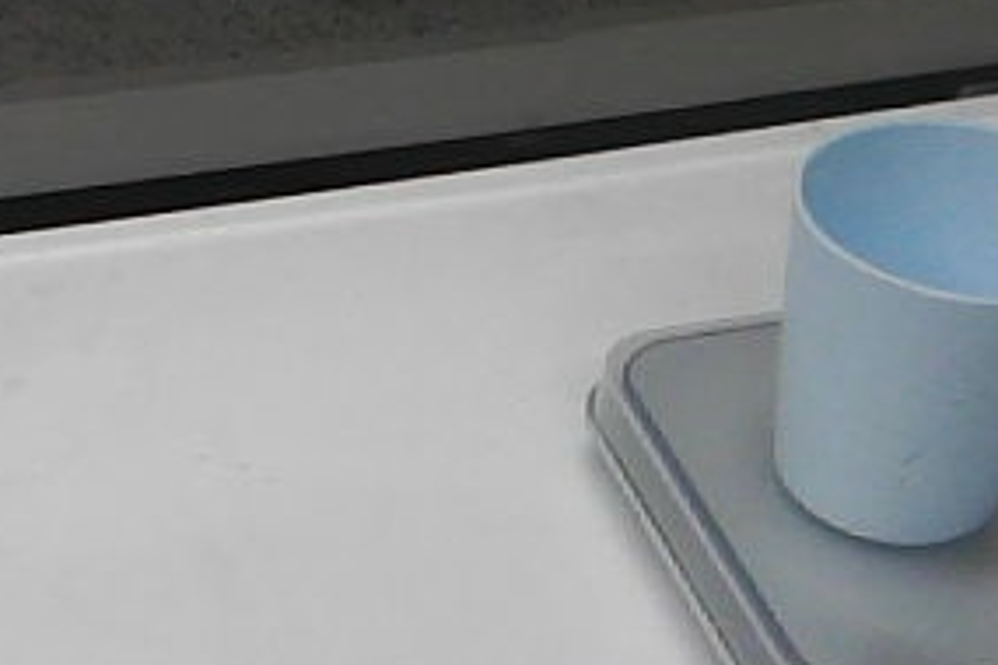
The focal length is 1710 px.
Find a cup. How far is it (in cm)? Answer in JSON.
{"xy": [957, 264], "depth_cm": 42.7}
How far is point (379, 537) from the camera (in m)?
0.480
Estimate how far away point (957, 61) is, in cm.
68.0
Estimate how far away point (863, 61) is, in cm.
66.8
